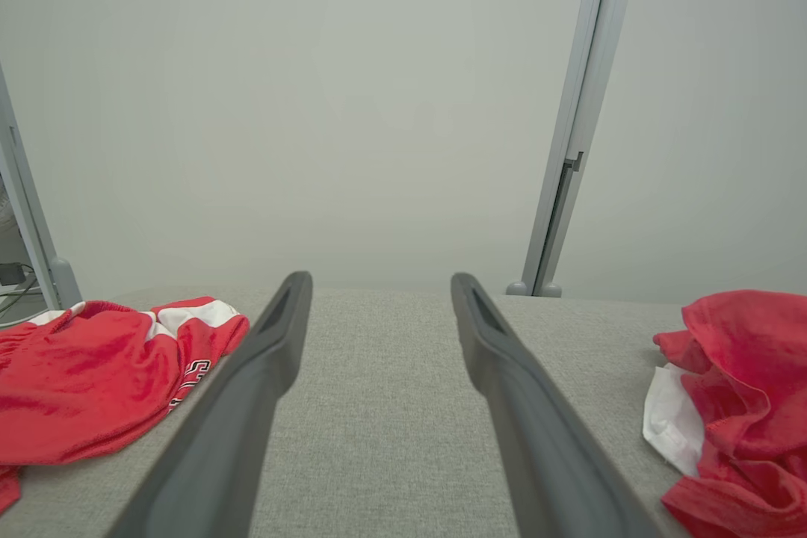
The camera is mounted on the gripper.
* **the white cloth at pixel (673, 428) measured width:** 4.1cm
